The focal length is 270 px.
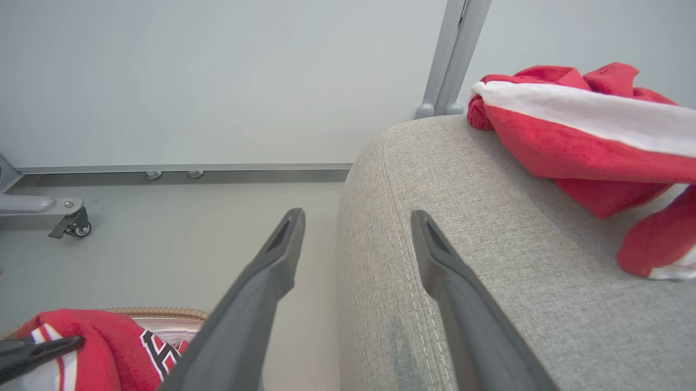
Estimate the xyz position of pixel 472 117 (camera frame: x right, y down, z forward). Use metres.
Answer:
(0.124, -0.098, 0.267)

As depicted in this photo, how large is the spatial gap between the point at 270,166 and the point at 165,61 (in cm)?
28.5

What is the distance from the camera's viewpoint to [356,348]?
0.666ft

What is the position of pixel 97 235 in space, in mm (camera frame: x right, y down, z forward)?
(-575, 47, 591)

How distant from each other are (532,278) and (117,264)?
712 mm

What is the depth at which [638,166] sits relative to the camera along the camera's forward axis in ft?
0.41

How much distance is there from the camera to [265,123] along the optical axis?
580 mm

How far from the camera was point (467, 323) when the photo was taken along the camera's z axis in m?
0.06

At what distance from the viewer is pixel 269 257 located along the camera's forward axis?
0.08 meters

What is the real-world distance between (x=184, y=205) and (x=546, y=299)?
744 millimetres

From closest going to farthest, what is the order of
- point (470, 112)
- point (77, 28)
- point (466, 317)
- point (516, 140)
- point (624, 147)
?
1. point (466, 317)
2. point (624, 147)
3. point (516, 140)
4. point (470, 112)
5. point (77, 28)

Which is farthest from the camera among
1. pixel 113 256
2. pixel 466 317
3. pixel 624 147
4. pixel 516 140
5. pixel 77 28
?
pixel 113 256

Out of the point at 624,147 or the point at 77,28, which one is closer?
the point at 624,147

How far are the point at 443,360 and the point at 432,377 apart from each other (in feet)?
0.04

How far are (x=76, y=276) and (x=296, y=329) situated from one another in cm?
46.9

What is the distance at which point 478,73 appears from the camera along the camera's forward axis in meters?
0.53

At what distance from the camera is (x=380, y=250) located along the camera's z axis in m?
0.21

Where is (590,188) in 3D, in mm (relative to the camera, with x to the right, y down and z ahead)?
(159, -17, 170)

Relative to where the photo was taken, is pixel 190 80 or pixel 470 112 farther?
pixel 190 80

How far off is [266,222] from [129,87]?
14.91 inches

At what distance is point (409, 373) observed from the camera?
0.492ft

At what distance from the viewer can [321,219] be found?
66.1 cm

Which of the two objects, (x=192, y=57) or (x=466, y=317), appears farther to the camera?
(x=192, y=57)
